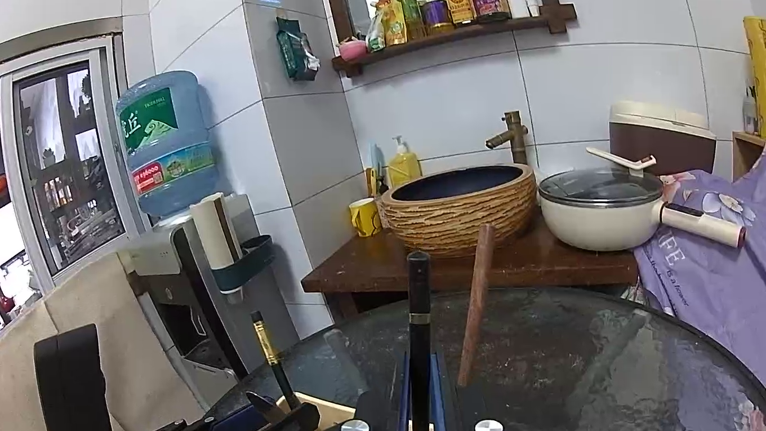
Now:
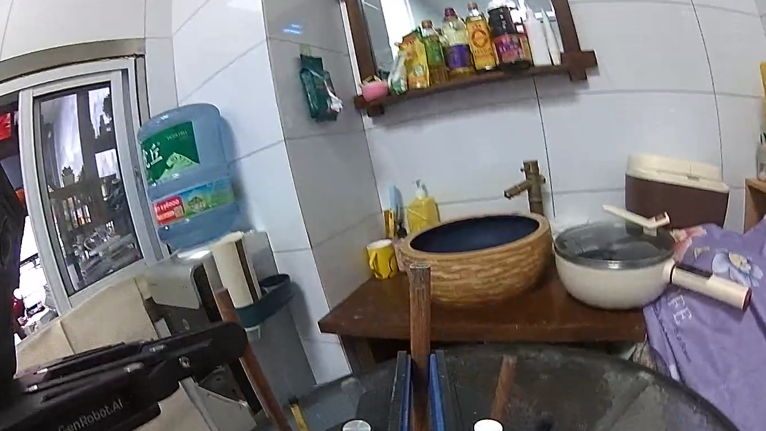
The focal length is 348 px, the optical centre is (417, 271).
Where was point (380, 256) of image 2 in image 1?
[362, 213]
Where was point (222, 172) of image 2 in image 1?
[201, 136]
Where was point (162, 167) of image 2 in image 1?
[140, 135]
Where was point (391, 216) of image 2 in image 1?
[372, 174]
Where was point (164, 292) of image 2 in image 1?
[146, 263]
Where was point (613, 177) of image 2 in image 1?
[596, 128]
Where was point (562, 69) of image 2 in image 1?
[541, 21]
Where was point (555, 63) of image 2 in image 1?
[533, 15]
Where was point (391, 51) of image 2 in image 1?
[369, 15]
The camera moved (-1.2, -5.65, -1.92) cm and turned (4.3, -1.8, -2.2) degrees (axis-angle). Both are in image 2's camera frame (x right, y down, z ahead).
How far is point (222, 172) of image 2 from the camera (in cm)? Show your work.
Same point in image 1: (201, 136)
Lens distortion: too large to triangulate
Depth ≈ 81.7 cm
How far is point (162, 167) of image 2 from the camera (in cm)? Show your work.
Same point in image 1: (140, 135)
Lens distortion: too large to triangulate
Depth ≈ 68.5 cm
